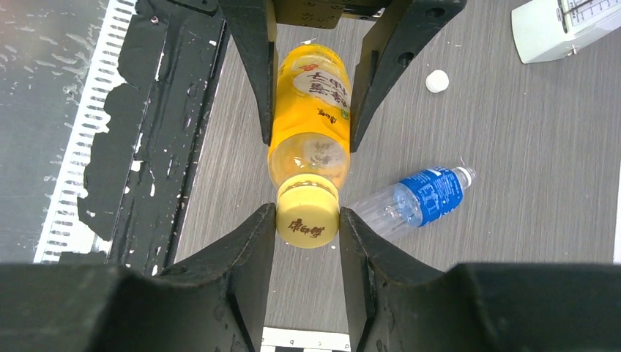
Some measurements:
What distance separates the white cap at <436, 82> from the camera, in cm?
46.7
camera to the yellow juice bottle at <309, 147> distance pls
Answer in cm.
17.6
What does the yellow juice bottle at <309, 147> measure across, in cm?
4.6
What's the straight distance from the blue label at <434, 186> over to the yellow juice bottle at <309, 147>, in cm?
27.4
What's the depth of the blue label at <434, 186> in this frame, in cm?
39.9
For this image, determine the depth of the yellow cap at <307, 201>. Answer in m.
0.141
